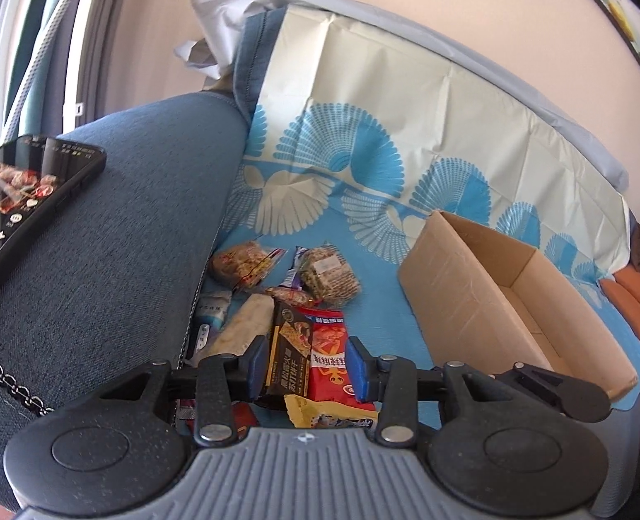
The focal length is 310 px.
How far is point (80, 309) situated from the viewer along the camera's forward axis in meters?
0.095

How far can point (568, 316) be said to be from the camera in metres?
0.404

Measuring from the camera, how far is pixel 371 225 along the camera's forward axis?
58.5 cm

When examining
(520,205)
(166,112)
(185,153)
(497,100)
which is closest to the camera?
(185,153)

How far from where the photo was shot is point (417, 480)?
0.146ft

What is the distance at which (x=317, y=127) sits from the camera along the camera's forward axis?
0.523 m

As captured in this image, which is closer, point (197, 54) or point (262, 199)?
point (262, 199)

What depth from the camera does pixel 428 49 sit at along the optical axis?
58.0 cm

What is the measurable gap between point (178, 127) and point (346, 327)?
0.299 meters

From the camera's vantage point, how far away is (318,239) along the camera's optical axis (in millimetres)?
499

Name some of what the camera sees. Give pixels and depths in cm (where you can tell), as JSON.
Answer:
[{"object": "dark cracker packet", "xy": [289, 351], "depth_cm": 26.4}, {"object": "blue patterned sheet", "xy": [380, 315], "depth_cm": 40.4}, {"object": "open cardboard box", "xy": [483, 307], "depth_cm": 30.1}, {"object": "phone", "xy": [32, 191]}, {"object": "dark blue armrest", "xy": [123, 224], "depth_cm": 14.2}, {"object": "red snack packet", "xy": [330, 356], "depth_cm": 30.5}]

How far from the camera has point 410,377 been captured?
0.087 m

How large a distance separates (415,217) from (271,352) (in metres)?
0.482

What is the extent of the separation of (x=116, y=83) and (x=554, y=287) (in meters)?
1.186

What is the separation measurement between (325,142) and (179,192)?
0.382 meters

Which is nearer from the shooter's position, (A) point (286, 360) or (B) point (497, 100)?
(A) point (286, 360)

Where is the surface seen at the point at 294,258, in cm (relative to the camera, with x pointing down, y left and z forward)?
(-0.2, 3.7, 44.0)

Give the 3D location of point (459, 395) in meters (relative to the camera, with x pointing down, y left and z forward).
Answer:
(0.037, -0.039, 0.073)
